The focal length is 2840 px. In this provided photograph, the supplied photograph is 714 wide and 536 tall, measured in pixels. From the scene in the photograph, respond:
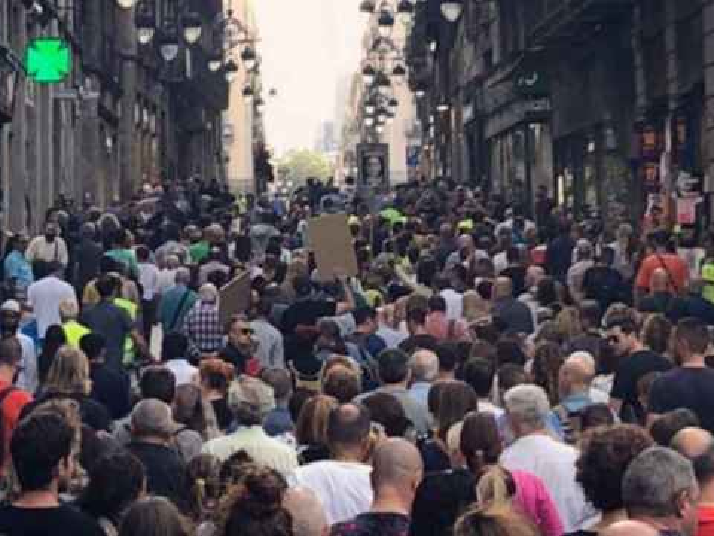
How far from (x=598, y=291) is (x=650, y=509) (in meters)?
18.7

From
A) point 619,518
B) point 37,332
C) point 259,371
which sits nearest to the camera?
point 619,518

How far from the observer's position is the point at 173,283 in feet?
100

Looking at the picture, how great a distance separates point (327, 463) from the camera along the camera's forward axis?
1243cm

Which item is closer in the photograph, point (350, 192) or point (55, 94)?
point (55, 94)

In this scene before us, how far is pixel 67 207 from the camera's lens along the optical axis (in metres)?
46.4

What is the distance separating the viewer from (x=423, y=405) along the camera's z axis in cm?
1588

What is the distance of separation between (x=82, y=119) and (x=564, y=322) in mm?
43789

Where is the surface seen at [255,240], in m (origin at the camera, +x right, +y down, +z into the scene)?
(-1.54, -0.42, 42.89)

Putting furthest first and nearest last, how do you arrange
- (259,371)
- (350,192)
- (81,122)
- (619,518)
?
1. (350,192)
2. (81,122)
3. (259,371)
4. (619,518)

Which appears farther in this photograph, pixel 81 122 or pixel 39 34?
pixel 81 122

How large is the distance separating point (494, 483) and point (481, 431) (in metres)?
1.79

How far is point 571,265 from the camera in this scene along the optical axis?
3245 cm

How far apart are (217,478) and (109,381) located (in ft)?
19.8

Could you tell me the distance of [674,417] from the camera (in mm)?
12561

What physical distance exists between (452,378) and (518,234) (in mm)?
24237

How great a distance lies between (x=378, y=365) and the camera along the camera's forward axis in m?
17.1

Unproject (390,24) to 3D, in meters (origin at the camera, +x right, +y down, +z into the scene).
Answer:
(0.81, -5.92, 69.06)

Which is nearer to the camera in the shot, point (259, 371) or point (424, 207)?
point (259, 371)

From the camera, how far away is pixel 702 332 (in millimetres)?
15839

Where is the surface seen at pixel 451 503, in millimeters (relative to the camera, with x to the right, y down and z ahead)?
(368, 918, 11048)

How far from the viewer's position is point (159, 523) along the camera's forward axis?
9.54m

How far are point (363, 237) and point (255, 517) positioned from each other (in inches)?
1265
